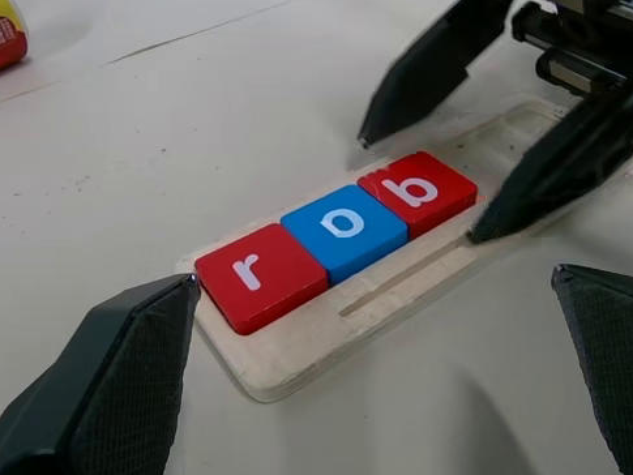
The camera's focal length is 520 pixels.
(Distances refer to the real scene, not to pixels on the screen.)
| dist the spot at (518, 116) to the spot at (183, 67) | 178 millimeters |
| depth reading for the wooden tray at (306, 343) | 138 millimeters |
| the spot at (183, 67) camera depth | 288 millimeters |
| line length the wooden tray at (306, 343) to the spot at (380, 454) | 35 millimeters |
